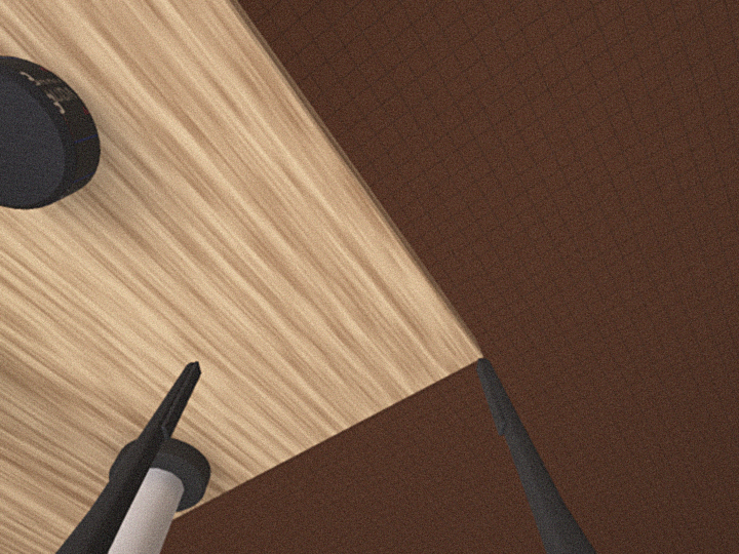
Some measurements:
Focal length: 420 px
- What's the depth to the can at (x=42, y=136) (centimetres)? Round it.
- 24 centimetres.
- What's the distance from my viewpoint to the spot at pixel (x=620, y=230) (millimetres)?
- 1000 millimetres.
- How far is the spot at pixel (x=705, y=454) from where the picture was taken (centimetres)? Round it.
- 138 centimetres.
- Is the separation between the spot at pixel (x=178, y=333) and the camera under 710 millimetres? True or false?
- True.
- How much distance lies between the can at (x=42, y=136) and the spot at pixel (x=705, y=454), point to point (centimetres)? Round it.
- 184 centimetres.
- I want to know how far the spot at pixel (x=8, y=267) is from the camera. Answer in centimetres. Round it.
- 32 centimetres.
